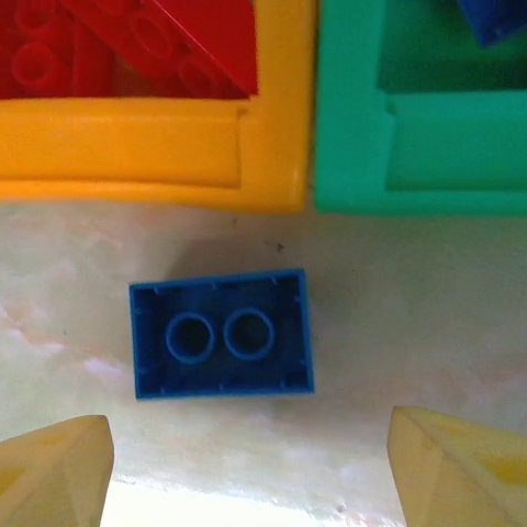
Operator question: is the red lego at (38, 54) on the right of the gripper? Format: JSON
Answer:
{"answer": false}
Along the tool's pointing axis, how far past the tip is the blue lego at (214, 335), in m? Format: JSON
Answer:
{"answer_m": 0.027}
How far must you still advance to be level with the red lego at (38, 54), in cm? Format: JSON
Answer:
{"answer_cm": 7.1}
